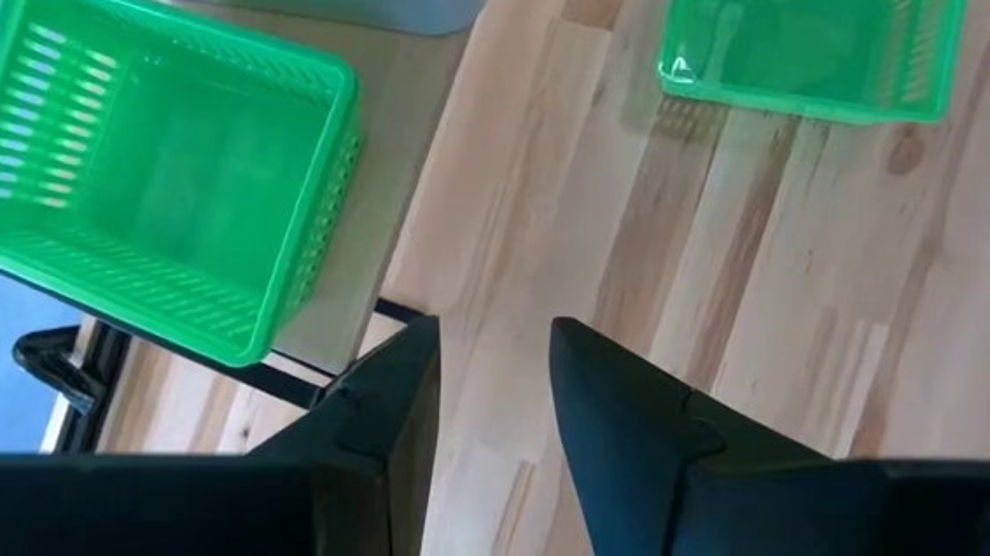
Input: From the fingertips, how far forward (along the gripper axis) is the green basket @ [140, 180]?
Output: 16.9 centimetres.
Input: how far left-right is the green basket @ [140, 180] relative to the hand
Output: 16.2 centimetres to the left.
